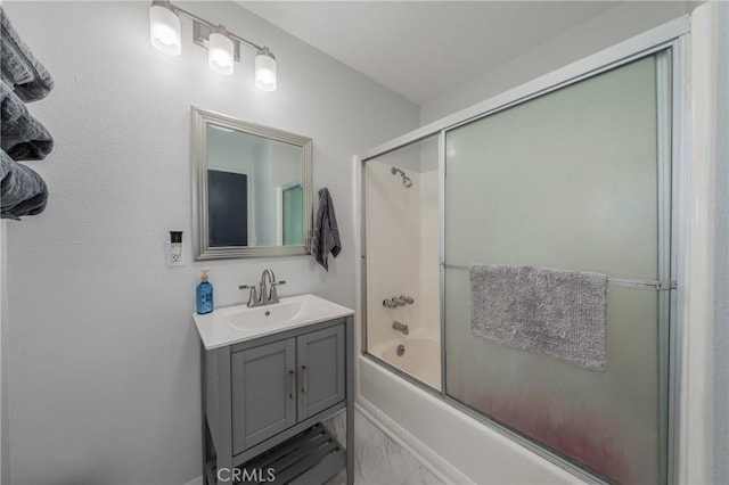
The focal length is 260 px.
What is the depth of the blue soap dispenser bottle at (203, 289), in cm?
123.8
